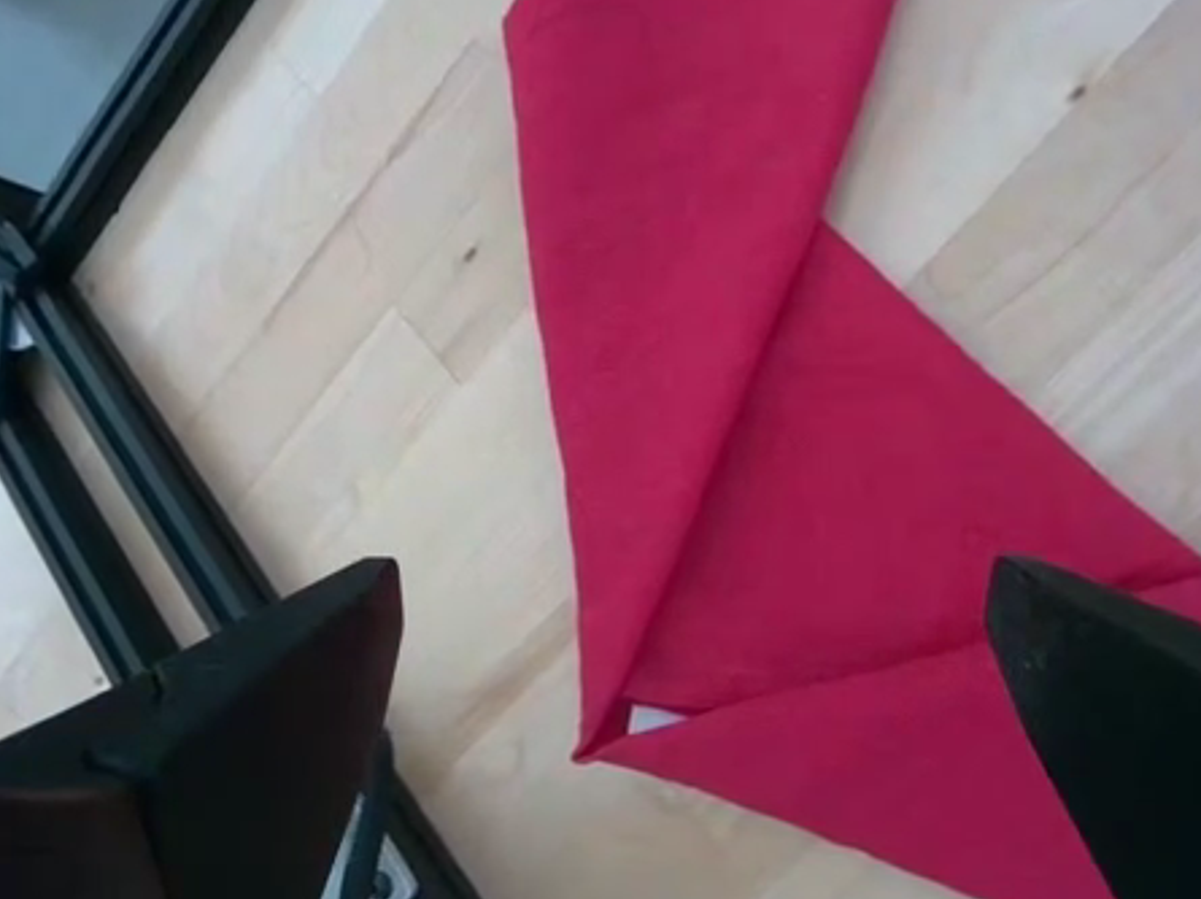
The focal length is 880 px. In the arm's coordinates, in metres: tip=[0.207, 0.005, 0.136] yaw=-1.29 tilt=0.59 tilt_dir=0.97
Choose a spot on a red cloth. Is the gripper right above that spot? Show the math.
Red cloth: pixel (811, 465)
Spot straight below the gripper: (869, 568)
Error right in the picture: about -0.015 m
Error up in the picture: about 0.029 m
Picture right, in the arm's axes = (cos(yaw), sin(yaw)) = (cos(-1.29), sin(-1.29)) = (0.277, -0.961)
Picture up, in the arm's axes = (-sin(yaw), cos(yaw)) = (0.961, 0.277)
Move = error right * picture right + error up * picture up = -0.015 * (0.277, -0.961) + 0.029 * (0.961, 0.277) = (0.024, 0.022) m
Target = tip + move = (0.207, 0.005) + (0.024, 0.022) = (0.231, 0.027) m
Length of the move = sqrt(0.024^2 + 0.022^2) = 0.033 m
Lined up (within 0.02 m)? 0.033 >= 0.02, so no
